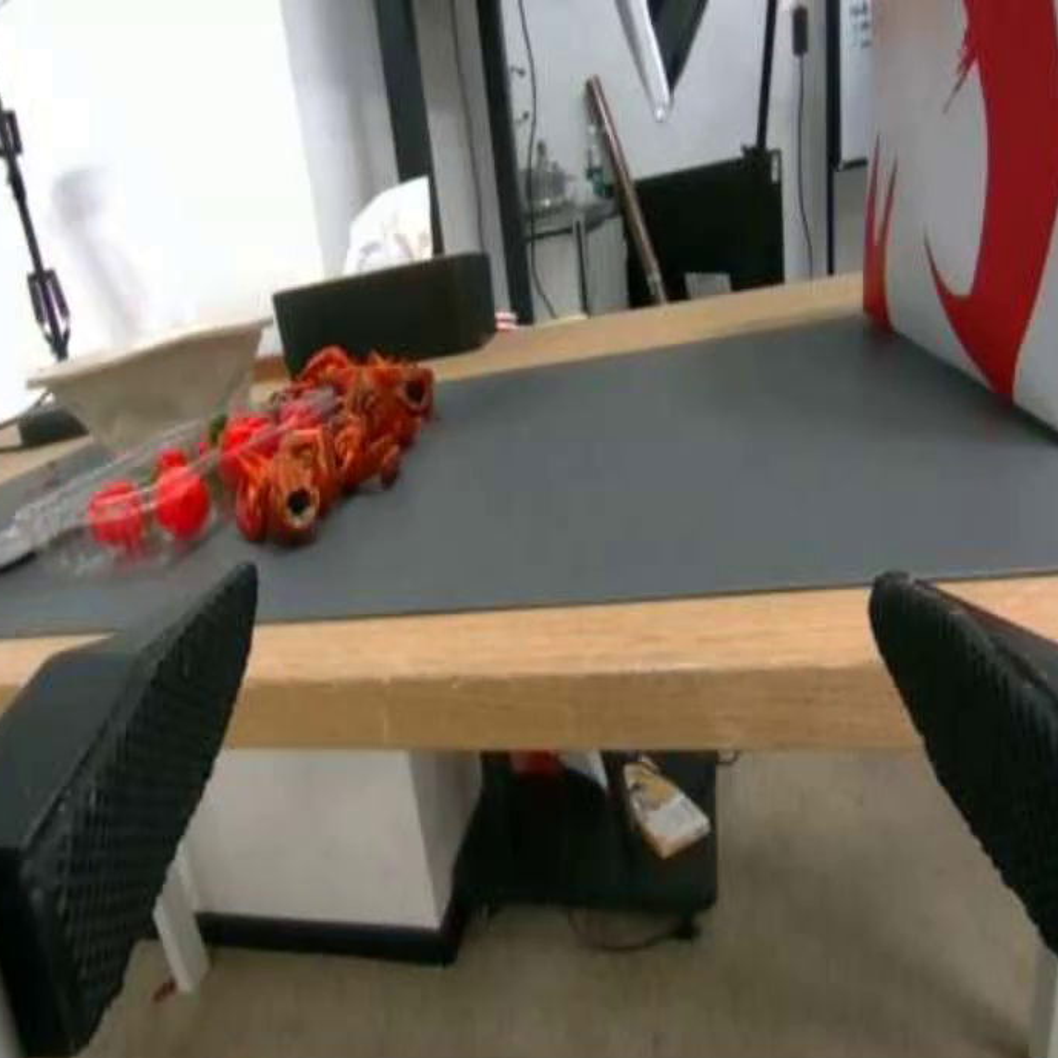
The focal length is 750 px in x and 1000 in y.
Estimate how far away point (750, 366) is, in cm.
49.4
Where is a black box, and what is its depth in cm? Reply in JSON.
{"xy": [378, 307], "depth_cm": 80.7}
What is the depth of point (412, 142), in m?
0.991
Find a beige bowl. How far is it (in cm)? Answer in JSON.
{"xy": [158, 384], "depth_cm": 60.9}
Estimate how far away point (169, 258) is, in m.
0.982
